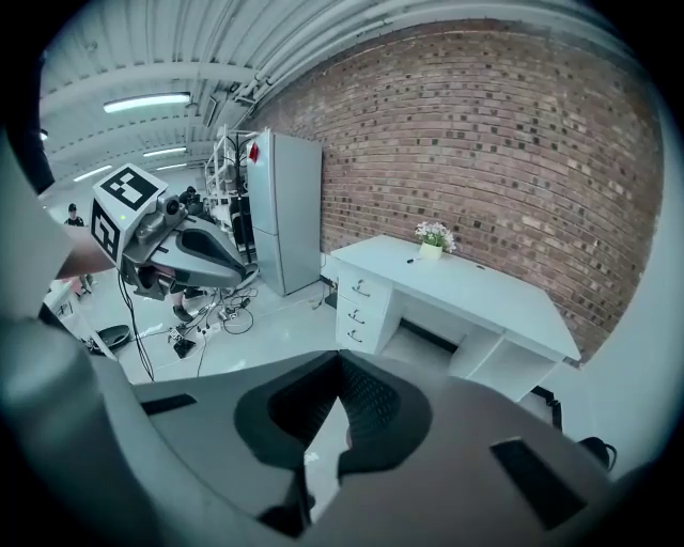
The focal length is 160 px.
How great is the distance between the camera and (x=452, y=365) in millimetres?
909

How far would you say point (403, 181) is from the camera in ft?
3.438

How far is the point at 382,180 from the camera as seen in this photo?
1.153 metres

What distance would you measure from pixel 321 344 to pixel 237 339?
683 mm

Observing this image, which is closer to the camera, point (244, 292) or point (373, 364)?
point (373, 364)

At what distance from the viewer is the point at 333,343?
1212 millimetres

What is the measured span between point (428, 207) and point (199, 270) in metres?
1.228

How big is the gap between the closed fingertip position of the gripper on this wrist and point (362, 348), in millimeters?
1059

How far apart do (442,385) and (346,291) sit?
2.937ft

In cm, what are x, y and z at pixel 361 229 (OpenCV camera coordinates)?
(19.7, -39.1, 144.1)

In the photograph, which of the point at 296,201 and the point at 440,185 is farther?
the point at 296,201

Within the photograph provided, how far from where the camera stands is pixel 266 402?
0.048m

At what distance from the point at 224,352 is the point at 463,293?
1.539 m

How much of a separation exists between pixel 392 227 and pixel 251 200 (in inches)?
54.35

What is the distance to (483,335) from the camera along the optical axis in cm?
62.8

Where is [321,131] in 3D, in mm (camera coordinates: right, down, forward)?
(-194, -1436, 1348)

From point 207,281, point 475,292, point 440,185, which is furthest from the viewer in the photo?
point 440,185

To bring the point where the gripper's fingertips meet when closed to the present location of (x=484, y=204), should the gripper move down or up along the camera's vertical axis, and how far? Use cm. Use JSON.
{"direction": "up", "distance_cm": 46.2}

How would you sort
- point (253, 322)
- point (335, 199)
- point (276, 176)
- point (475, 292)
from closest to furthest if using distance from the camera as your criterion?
point (475, 292) → point (276, 176) → point (253, 322) → point (335, 199)

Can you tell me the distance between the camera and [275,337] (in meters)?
1.210

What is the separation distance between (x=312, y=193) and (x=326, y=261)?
77.3 centimetres

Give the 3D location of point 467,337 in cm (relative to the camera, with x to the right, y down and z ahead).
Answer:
(89.5, 45.8, 92.1)

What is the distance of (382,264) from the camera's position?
2.526ft

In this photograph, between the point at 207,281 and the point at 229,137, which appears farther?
the point at 229,137

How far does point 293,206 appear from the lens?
1.382 m

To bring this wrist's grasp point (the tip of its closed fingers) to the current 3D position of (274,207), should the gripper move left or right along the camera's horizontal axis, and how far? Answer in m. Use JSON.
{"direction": "left", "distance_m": 0.546}

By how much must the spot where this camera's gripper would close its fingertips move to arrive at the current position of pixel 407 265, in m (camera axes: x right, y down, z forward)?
(0.344, -0.086, 0.667)
